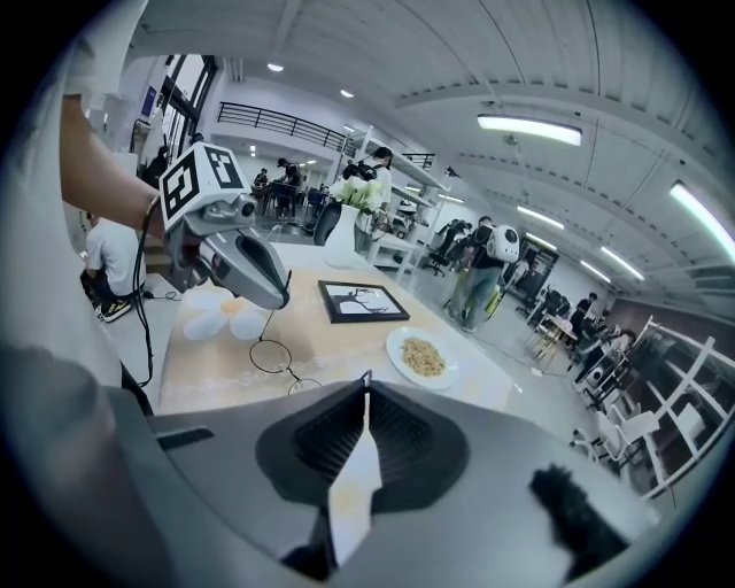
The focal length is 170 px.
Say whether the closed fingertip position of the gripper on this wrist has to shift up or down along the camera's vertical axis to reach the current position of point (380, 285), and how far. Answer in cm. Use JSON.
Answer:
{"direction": "up", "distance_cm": 8.5}

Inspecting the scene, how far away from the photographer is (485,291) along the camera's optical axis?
6.697ft

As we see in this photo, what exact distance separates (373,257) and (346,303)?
57.04 inches

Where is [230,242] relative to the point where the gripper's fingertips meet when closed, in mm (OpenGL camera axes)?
(-140, 107, -38)

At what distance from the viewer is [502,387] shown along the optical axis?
30.9 centimetres

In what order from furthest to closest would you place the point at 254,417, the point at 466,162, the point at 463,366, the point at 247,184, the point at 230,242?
the point at 466,162, the point at 463,366, the point at 247,184, the point at 230,242, the point at 254,417

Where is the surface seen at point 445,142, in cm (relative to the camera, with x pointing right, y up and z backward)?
(151.7, 317.6, -274.2)

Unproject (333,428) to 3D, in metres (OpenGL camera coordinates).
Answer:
(-0.018, -0.063, -0.068)

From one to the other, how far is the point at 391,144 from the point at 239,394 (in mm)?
5642

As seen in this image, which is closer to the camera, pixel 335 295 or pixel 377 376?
pixel 377 376

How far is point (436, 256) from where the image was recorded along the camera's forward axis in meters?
4.336

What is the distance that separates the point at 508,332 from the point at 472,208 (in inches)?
166.10

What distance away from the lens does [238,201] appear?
152mm

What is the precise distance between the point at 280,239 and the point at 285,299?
116.67 inches

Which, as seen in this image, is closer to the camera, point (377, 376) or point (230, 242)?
point (230, 242)

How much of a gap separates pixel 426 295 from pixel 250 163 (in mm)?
5518

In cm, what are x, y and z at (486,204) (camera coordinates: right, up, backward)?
(359.0, 283.6, -448.3)

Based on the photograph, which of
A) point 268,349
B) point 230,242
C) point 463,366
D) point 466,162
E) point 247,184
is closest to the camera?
point 230,242

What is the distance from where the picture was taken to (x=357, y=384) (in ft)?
0.345

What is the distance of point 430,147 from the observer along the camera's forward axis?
279.6cm

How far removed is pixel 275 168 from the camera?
3.666 metres

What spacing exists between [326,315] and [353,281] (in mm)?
197

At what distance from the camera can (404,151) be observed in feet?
13.219

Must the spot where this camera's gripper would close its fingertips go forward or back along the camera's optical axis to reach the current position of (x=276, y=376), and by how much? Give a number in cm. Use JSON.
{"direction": "forward", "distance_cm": 9.5}

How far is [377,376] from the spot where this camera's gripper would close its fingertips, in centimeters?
17.2

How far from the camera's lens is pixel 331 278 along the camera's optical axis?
499 mm
